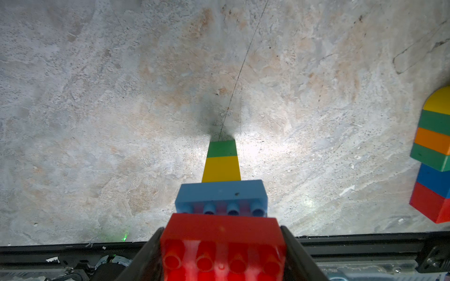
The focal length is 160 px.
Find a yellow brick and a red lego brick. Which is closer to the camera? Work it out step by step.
Yellow brick: pixel (221, 167), depth ≈ 14.5 cm
Red lego brick: pixel (221, 248), depth ≈ 7.6 cm
Comparison: 7.6 < 14.5
Answer: red lego brick
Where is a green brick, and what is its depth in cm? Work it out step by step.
Position in the image: (221, 148)
Endpoints: (208, 149), (235, 147)
Apparent size = √((235 - 208)² + (149 - 147)²) = 27 px
Physical size ≈ 3.1 cm
Depth = focal length × physical size / apparent size = 160 × 3.1 / 27 = 18.4 cm
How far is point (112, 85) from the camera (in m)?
0.170
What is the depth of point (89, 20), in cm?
14.9
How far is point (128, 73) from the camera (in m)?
0.166
